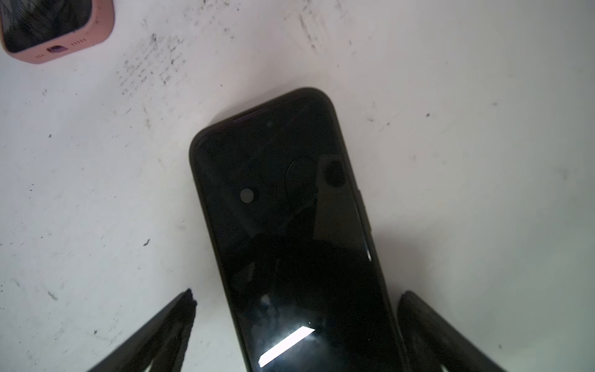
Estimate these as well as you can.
As seen in the photo, from the pink case at pixel (94, 33) the gripper is off to the right.
Which way the phone case at pixel (310, 92) moves to reach the pink case at pixel (94, 33), left or right in the image: left.
Sliding the phone case at pixel (310, 92) over to the pink case at pixel (94, 33) would move it in the image in this vertical direction: up.
